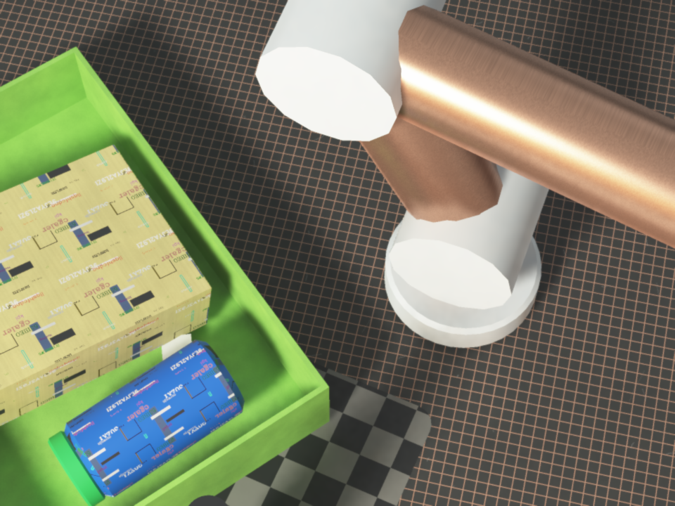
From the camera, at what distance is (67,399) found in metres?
1.194

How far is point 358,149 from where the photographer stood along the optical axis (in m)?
1.312

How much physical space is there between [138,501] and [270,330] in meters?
0.175

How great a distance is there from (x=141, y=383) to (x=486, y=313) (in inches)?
11.57

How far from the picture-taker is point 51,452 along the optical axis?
1.172 m

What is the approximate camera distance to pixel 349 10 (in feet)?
3.078

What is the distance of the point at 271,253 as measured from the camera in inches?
49.69

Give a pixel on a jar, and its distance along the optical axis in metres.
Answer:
(147, 422), 1.108 metres

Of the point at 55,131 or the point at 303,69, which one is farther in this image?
the point at 55,131

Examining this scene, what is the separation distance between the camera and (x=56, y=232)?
1.172 metres

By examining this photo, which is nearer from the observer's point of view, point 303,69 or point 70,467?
point 303,69

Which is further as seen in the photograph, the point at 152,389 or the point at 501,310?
the point at 501,310

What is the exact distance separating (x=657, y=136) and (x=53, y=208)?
1.686 ft

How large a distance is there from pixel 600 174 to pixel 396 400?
1.109ft

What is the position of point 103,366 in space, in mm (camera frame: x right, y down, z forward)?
(-191, 93, 1163)

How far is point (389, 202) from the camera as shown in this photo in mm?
1286

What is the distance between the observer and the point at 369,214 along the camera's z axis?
1280 mm

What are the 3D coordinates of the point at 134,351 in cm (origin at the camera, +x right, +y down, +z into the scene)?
(-16.8, 8.1, 117.4)
